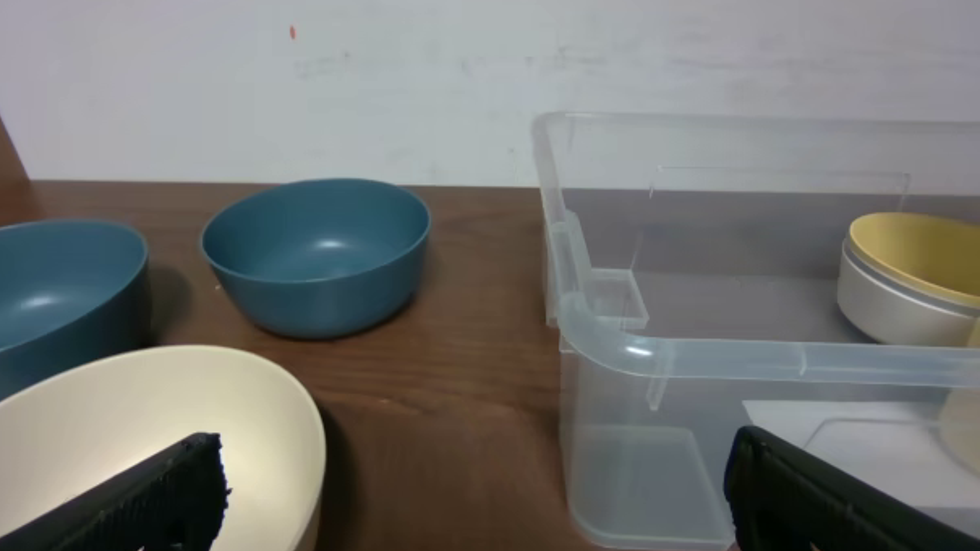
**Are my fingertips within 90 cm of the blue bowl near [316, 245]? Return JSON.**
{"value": true}

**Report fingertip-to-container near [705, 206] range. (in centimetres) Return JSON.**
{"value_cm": 37.4}

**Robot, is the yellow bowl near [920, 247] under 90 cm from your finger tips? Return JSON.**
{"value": true}

